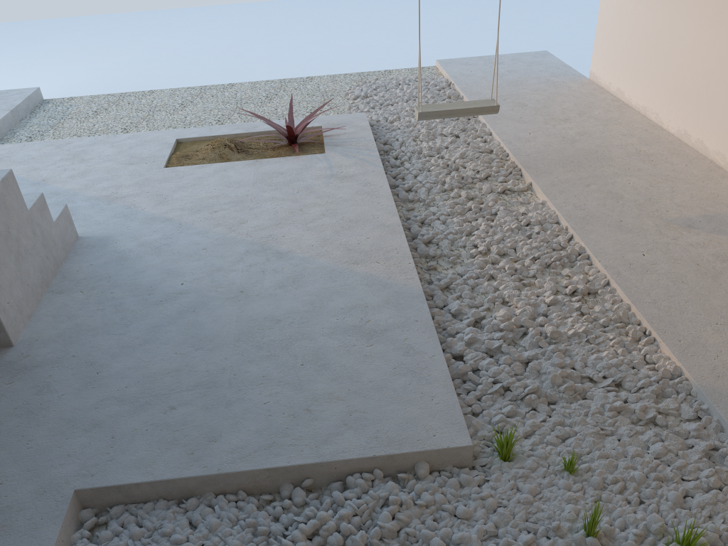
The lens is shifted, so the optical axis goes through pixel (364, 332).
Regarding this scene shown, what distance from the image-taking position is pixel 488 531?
5.71 ft

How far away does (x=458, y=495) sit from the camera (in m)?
1.85

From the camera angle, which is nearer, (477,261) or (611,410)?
(611,410)

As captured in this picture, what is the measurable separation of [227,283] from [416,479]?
1.31 meters

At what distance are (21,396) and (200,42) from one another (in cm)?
1014

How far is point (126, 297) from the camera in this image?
2709mm

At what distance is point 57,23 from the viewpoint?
13188mm

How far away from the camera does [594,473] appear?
187cm

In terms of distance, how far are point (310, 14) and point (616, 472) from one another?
12.5 m

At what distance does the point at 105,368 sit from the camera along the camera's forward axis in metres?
2.31

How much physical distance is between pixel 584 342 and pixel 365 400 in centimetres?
91

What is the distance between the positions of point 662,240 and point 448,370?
4.56ft

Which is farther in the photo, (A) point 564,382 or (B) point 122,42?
(B) point 122,42

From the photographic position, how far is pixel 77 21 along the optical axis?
43.5ft

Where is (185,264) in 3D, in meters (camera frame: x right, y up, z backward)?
(-0.83, 0.31, -2.91)

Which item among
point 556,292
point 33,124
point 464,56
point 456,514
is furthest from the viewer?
point 464,56

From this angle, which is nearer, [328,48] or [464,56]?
[464,56]

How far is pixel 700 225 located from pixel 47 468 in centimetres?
300

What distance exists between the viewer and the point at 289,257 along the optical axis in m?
2.92

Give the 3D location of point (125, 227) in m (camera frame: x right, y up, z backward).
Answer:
(-1.25, 0.55, -3.28)

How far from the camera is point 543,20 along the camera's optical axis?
10.5 metres

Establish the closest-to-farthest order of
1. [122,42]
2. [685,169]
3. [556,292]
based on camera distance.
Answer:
[556,292] → [685,169] → [122,42]

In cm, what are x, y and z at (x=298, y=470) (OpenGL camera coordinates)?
(-20, -42, -189)
